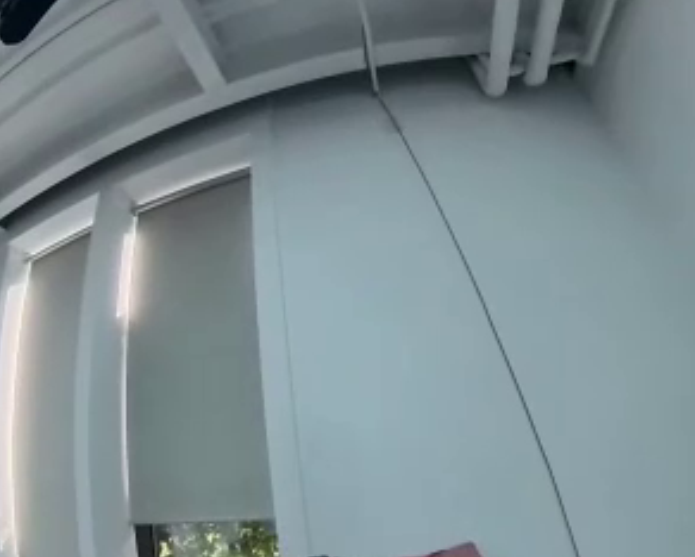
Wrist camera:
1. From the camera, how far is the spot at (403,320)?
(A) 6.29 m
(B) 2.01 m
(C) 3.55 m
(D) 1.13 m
D
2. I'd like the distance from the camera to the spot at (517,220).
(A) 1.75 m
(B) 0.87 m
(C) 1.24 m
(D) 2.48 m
C
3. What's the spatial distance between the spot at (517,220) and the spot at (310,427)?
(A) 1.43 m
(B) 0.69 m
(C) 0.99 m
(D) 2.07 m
C
